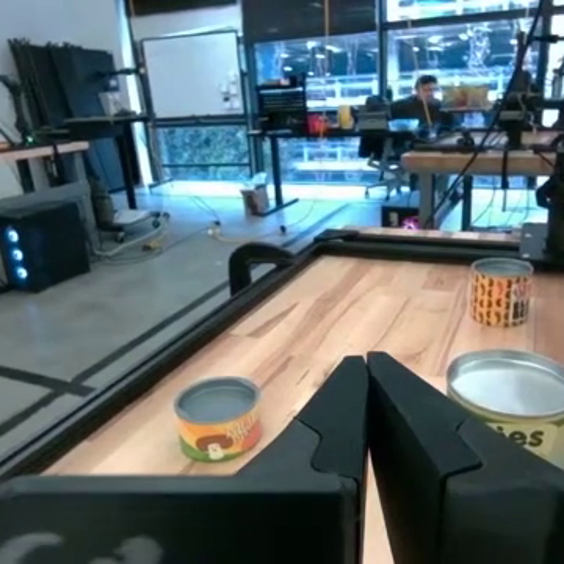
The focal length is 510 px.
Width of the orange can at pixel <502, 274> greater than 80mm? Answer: No
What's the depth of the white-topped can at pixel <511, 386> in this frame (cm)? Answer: 26.6cm
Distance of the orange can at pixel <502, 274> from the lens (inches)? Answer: 20.9in
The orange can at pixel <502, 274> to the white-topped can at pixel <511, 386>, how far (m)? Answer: 0.287m
